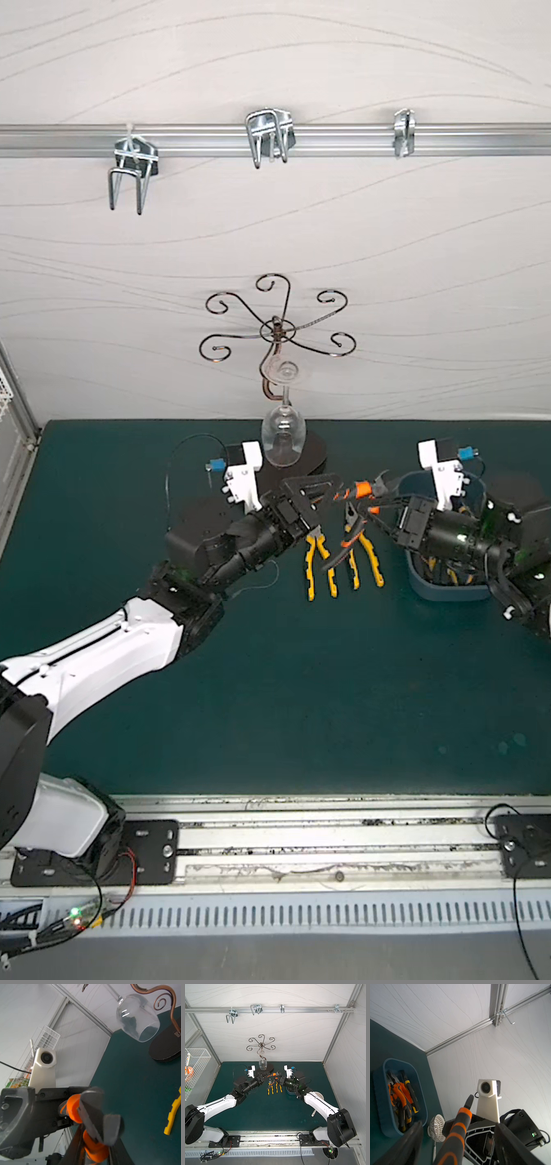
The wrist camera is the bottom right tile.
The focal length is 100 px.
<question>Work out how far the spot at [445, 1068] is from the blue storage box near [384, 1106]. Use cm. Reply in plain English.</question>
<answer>The 3D distance between the spot at [445, 1068] and the blue storage box near [384, 1106] comes to 51 cm.</answer>
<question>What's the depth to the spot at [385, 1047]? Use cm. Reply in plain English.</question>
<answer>From where the picture was taken, the spot at [385, 1047] is about 42 cm away.</answer>
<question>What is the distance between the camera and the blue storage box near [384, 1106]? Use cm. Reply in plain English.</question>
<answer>The blue storage box near [384, 1106] has a depth from the camera of 29 cm.</answer>
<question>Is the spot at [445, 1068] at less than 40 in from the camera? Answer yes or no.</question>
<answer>yes</answer>
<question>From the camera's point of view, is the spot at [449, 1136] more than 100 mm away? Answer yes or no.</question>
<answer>no</answer>
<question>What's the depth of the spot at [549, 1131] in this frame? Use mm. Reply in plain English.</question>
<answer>The spot at [549, 1131] sits 567 mm from the camera.</answer>
